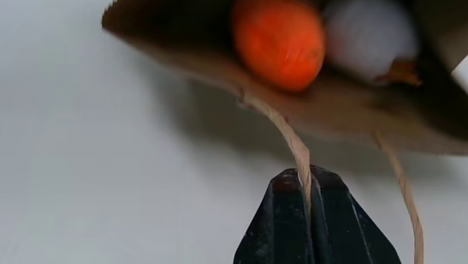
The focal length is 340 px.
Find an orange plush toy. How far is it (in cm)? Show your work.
Location: (276, 29)
Endpoints: (233, 12), (321, 62)
Size in the image = sqrt((321 - 233)**2 + (62 - 12)**2) = 101 px
Real size ~ 5.9 cm
Distance = focal length * real size / size in the image = 340 * 5.9 / 101 = 19.9 cm
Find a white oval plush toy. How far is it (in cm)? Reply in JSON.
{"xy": [373, 44], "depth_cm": 20.6}
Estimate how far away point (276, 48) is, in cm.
18.4
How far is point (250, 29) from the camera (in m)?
0.188
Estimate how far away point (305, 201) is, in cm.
7.4
